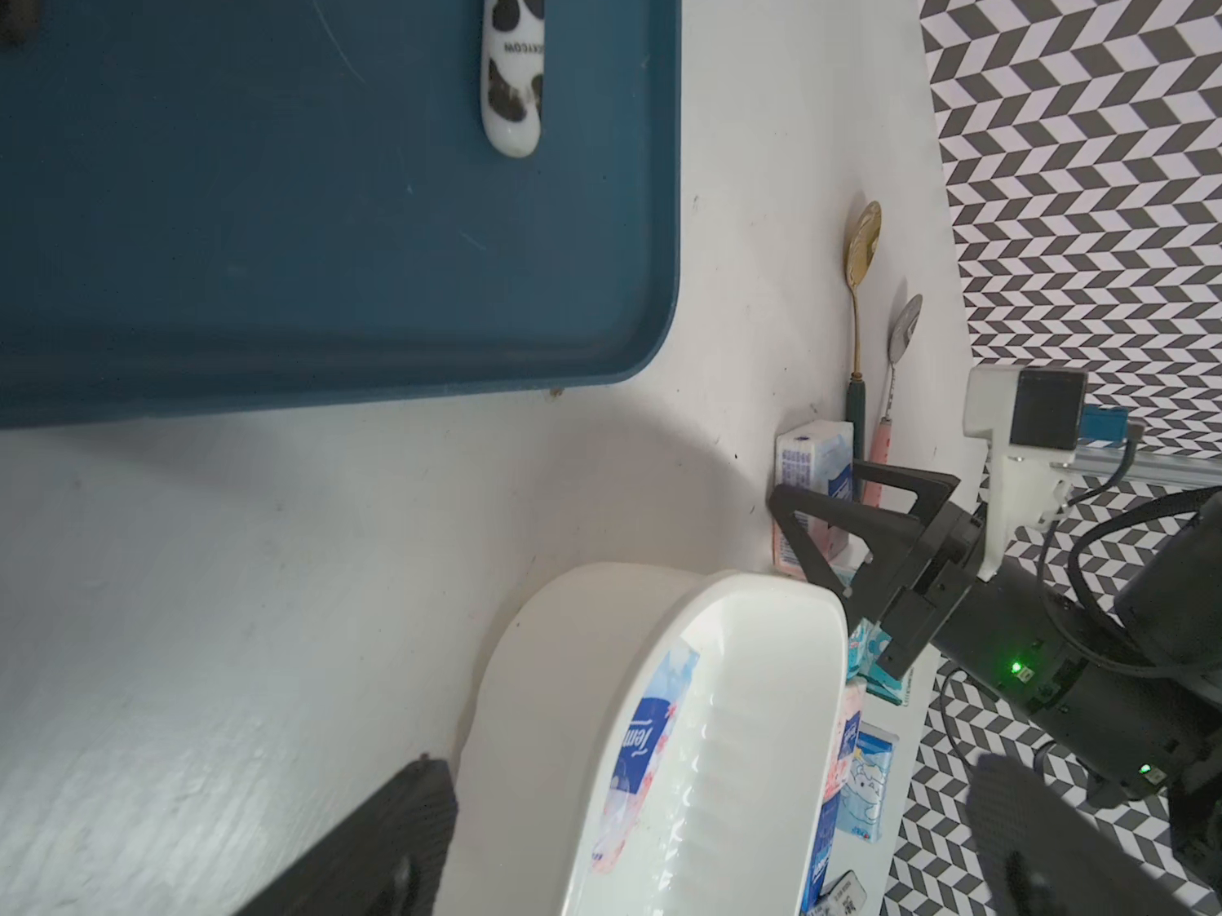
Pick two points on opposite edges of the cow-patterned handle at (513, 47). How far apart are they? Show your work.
True size ≈ 1.6 cm
Edge pixels: (482, 46), (544, 48)
Size in the image = sqrt((544 - 482)^2 + (48 - 46)^2) = 62 px
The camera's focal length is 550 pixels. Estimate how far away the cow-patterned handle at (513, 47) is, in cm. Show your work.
Distance from the camera = focal length * true size / size in the image = 550 * 1.6 / 62 = 14.2 cm
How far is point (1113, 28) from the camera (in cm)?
38.0
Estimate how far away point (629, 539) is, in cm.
22.5
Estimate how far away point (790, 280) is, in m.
0.301
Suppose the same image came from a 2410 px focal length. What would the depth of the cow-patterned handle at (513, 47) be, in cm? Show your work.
Distance from the camera = focal length * true size / size in the image = 2410 * 1.6 / 62 = 62.2 cm
